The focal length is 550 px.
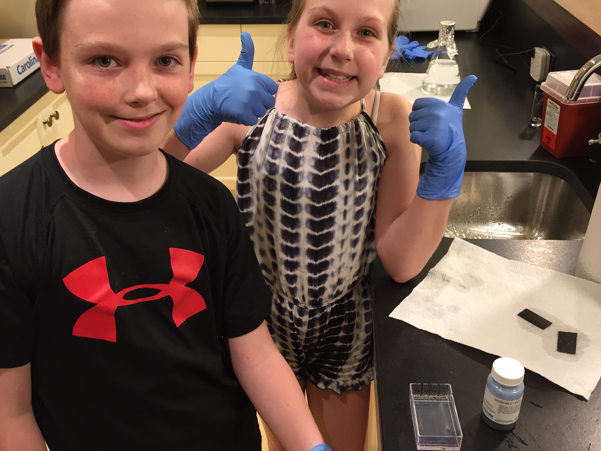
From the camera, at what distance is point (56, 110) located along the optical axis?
2.31 m

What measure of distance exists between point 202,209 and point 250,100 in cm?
33

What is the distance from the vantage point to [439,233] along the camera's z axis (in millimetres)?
1081

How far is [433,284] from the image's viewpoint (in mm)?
1036

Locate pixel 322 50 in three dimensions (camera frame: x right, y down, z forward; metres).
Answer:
(0.04, -0.32, 1.01)

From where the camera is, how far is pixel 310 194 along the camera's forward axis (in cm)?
110

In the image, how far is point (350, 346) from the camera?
1237 mm

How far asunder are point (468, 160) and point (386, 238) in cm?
47

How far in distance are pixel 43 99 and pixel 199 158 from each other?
53.5 inches

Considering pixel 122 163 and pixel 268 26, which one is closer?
pixel 122 163

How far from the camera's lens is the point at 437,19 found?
2453mm

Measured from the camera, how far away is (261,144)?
3.72ft

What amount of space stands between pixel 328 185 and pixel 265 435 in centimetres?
127

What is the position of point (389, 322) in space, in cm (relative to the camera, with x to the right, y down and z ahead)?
(16, 17, 96)

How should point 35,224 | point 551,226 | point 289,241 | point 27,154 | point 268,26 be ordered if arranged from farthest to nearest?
point 268,26, point 27,154, point 551,226, point 289,241, point 35,224

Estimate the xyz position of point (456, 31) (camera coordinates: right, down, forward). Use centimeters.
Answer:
(72, -90, 252)

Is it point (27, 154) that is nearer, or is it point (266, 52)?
point (27, 154)

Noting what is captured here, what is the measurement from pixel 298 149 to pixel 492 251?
0.45m

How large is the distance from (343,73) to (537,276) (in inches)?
20.9

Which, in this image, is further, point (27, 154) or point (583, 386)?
point (27, 154)

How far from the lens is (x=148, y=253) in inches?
30.5

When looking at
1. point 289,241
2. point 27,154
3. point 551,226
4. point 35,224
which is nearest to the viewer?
point 35,224

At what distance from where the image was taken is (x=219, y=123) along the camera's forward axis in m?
1.12
